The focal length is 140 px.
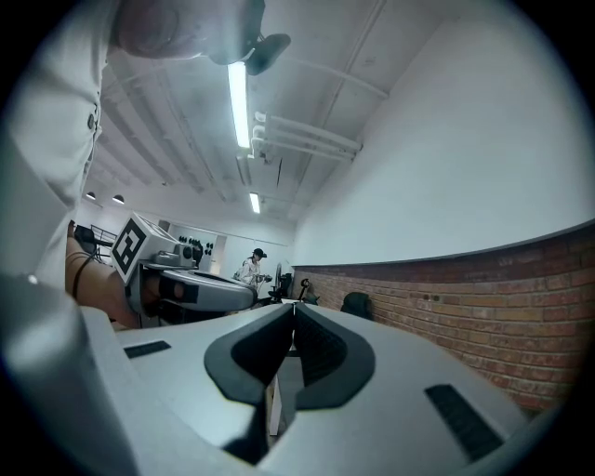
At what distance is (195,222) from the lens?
15.150ft

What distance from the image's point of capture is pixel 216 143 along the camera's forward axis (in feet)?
7.823

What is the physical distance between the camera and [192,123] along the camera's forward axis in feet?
5.944

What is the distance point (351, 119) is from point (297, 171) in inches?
61.79

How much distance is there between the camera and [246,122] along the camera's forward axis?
143.6cm

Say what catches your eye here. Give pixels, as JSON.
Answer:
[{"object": "person", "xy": [250, 264]}]

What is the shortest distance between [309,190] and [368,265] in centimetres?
247.1

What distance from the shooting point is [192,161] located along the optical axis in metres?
3.031

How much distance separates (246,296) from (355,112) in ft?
7.019

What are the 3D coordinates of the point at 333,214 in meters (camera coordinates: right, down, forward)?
(0.554, -0.317, 2.117)

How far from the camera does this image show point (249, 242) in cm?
489.6

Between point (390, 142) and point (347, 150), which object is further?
point (347, 150)

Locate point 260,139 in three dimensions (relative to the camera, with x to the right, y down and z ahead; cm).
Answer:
(-47.0, -121.1, 155.5)

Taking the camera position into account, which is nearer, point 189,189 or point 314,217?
point 314,217

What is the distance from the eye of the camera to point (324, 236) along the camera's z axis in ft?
7.528

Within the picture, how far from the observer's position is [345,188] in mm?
1831

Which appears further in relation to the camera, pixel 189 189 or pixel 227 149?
pixel 189 189

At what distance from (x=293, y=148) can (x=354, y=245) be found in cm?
142.2
